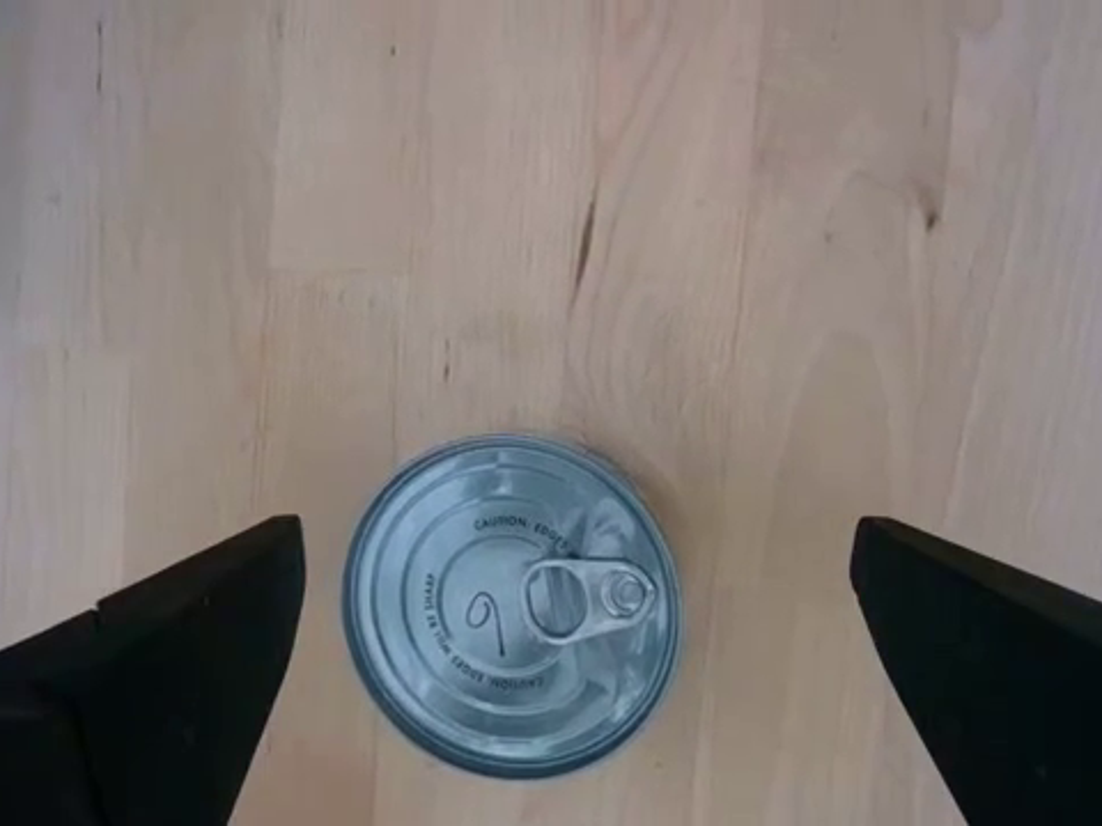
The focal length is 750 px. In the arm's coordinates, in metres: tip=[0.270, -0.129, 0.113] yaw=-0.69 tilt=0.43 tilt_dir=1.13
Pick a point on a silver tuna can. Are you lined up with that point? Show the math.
Silver tuna can: pixel (510, 577)
Spot straight below the gripper: (575, 518)
Offset right in the picture ≈ -0.016 m
Offset up in the picture ≈ -0.014 m
Picture right, in the arm's axes = (cos(yaw), sin(yaw)) = (cos(-0.69), sin(-0.69)) = (0.771, -0.637)
Picture up, in the arm's axes = (-sin(yaw), cos(yaw)) = (0.637, 0.771)
Move = offset right * picture right + offset up * picture up = -0.016 * (0.771, -0.637) + (-0.014) * (0.637, 0.771) = (-0.021, -0.001) m
Target = tip + move = (0.270, -0.129) + (-0.021, -0.001) = (0.249, -0.130) m
Length of the move = sqrt((-0.021)^2 + (-0.001)^2) = 0.021 m
Lined up (within 0.02 m)? 0.021 >= 0.02, so no
